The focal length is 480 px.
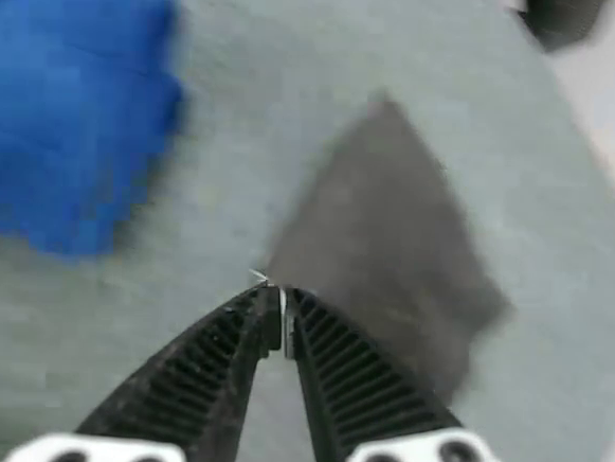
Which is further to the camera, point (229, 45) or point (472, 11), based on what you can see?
point (472, 11)

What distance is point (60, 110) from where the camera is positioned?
0.248m

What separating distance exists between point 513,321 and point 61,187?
1.199 feet

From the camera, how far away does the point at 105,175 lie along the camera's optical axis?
0.866 feet

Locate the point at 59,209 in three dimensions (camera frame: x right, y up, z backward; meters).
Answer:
(-0.131, 0.011, -0.255)

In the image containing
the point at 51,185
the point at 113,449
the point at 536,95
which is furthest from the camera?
the point at 536,95

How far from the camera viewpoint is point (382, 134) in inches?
14.17

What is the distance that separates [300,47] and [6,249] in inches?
8.63

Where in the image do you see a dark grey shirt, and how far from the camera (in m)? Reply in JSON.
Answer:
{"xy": [401, 237], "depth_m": 0.365}

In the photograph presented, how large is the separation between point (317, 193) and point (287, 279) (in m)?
0.064

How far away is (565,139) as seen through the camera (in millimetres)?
450

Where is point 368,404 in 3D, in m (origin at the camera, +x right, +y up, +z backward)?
(0.011, -0.032, -0.090)

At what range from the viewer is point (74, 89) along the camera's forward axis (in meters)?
0.250

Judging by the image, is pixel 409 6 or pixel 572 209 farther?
pixel 572 209

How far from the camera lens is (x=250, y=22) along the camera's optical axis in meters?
0.316

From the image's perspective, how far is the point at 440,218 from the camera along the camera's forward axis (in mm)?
380

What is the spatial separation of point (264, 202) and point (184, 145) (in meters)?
0.062

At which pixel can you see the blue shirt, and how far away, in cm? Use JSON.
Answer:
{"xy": [74, 109], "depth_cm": 25.0}

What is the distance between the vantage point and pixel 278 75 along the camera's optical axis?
0.325 meters
